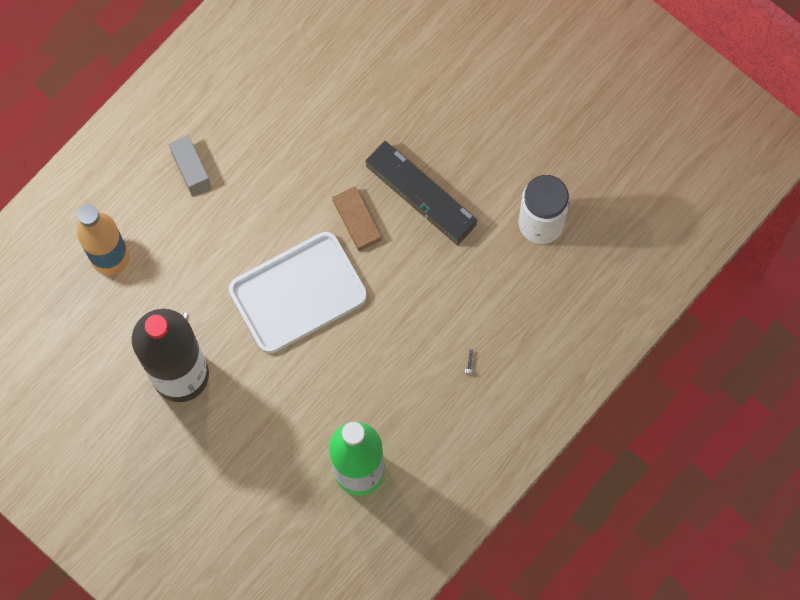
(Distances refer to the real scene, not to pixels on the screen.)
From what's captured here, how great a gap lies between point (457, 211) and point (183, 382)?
503 millimetres

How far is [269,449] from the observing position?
3.263 m

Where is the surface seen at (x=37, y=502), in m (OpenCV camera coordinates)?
(-0.544, 0.304, 3.246)

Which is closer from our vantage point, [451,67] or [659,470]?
[451,67]

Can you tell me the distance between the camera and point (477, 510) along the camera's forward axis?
3.236 m

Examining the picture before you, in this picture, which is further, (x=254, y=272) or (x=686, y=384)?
(x=686, y=384)

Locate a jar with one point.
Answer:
[544, 209]

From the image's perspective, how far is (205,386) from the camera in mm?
3286

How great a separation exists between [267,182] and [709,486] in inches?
46.39

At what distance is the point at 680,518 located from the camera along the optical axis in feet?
13.283

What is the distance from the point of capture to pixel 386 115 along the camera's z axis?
11.133 ft

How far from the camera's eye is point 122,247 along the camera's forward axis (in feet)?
10.722

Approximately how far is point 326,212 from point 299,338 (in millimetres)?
206

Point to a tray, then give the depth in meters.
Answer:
[297,292], 3.320 meters

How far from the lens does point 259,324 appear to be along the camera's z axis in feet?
10.853

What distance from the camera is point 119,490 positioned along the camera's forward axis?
3249 mm

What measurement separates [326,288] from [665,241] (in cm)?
52.8

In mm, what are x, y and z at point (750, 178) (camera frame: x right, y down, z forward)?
(545, -189, 3362)
